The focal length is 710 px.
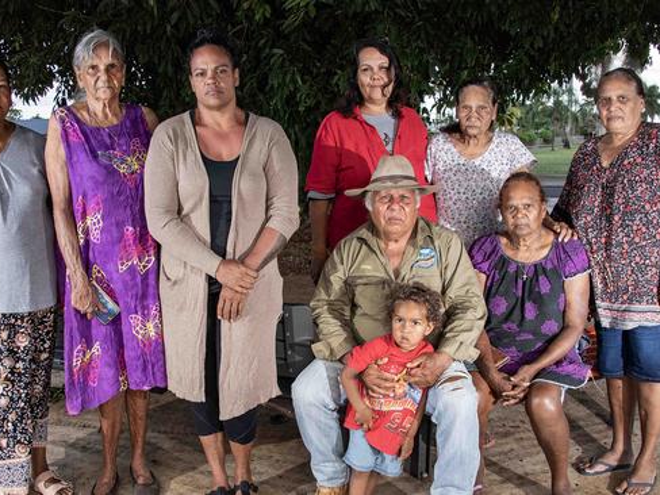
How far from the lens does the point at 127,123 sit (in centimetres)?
306

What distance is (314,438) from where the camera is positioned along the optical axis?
3.01 m

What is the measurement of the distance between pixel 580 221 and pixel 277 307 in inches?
60.5

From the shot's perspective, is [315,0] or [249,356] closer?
[249,356]

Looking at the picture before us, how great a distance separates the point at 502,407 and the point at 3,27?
18.8 ft

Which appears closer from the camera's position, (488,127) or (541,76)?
(488,127)

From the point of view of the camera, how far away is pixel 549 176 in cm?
2910

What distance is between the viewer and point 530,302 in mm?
3312

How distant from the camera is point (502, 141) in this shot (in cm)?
362

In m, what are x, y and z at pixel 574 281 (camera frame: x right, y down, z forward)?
(1.13, 0.16, 3.31)

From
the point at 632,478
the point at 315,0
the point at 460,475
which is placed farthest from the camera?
the point at 315,0

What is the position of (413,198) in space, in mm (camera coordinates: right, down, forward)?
(361, -215, 3084)

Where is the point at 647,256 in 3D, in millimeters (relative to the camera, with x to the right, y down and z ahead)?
(1460, 41, 3296)

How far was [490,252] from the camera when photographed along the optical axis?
11.2 feet

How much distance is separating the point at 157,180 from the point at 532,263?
5.73 feet

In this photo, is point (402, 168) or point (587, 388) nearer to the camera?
point (402, 168)

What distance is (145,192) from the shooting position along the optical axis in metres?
2.93

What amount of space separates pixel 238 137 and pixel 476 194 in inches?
50.6

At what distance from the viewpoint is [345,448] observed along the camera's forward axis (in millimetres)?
3113

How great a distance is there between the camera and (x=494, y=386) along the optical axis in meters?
3.21

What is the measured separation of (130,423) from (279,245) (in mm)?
1174

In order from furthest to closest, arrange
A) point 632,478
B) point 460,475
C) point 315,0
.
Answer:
point 315,0, point 632,478, point 460,475

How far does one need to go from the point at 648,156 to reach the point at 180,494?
8.83 feet
